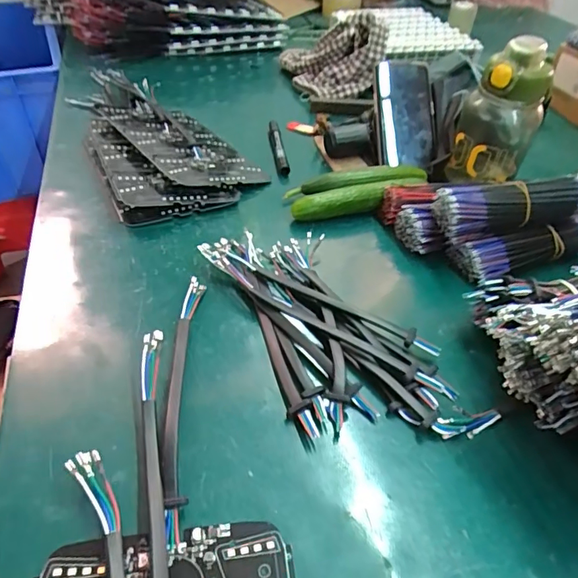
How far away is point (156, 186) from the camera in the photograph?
1.729 feet

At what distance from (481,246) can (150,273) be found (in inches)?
12.67

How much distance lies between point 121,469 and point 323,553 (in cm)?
13.4

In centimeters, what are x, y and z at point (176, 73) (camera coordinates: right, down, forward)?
(-21.8, -41.8, 91.5)

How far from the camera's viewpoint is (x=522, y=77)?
48.7 centimetres

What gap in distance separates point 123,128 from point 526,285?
502 millimetres

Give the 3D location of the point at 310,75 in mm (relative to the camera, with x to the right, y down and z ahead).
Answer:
(38, -372, 818)

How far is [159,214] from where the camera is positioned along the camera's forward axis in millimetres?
507

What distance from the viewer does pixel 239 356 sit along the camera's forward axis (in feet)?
1.24

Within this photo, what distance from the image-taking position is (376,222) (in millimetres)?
533

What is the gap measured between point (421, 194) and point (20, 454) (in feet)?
1.40

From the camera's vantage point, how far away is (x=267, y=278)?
1.425ft

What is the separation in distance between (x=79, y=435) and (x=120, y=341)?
84 millimetres

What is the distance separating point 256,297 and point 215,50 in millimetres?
714

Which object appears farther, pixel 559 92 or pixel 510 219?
pixel 559 92

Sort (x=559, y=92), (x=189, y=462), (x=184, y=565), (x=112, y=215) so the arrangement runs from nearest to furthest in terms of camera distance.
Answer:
(x=184, y=565) → (x=189, y=462) → (x=112, y=215) → (x=559, y=92)

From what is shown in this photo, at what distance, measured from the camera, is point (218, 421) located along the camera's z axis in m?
0.33

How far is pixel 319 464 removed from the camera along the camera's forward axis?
1.037ft

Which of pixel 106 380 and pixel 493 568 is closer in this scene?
pixel 493 568

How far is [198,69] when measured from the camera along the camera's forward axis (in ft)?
3.05

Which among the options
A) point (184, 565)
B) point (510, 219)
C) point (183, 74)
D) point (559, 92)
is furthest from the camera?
point (183, 74)

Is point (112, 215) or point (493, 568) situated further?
point (112, 215)

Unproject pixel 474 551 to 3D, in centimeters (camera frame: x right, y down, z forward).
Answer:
(11.1, 15.7, 28.3)
